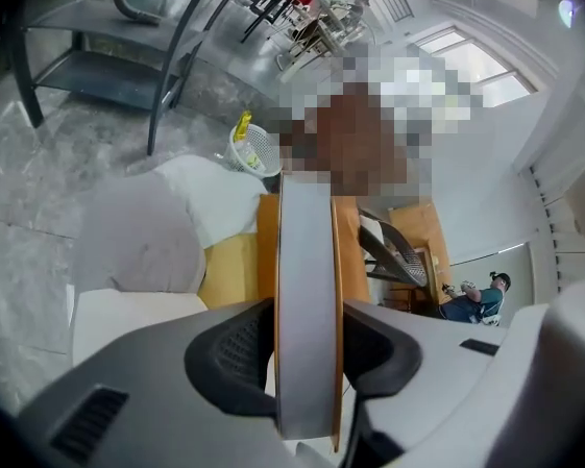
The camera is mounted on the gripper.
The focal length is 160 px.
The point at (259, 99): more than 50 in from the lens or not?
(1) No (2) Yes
(1)
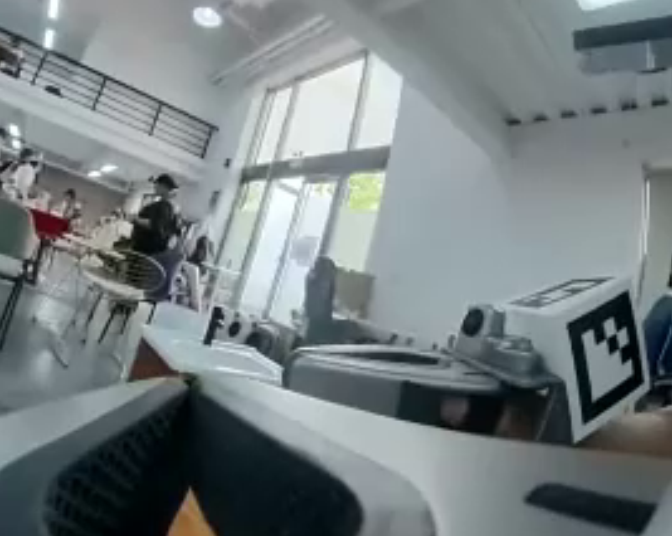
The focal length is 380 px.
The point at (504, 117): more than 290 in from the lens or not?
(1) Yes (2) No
(2)
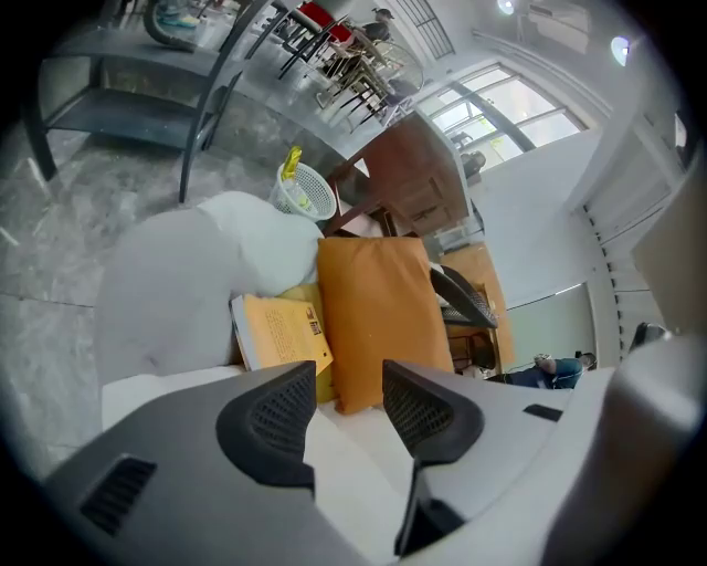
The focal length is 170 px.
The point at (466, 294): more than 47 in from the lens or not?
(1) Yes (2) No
(2)
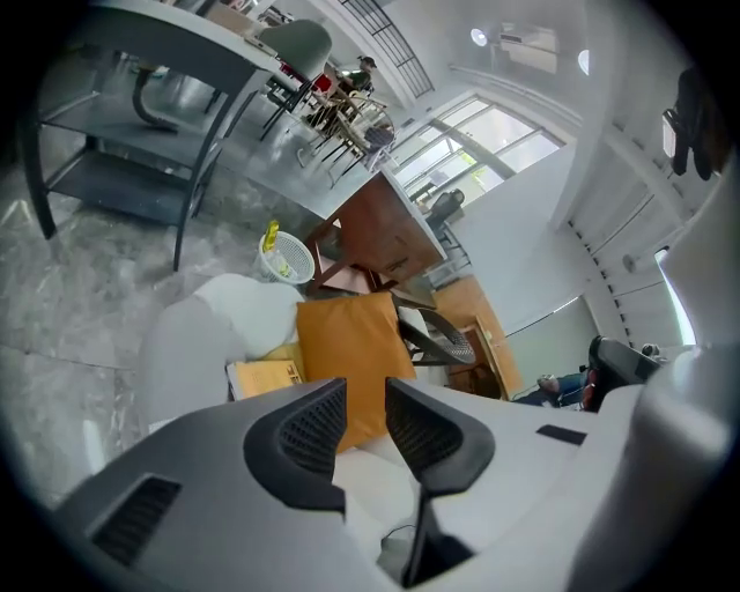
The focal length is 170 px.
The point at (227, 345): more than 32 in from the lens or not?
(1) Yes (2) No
(2)
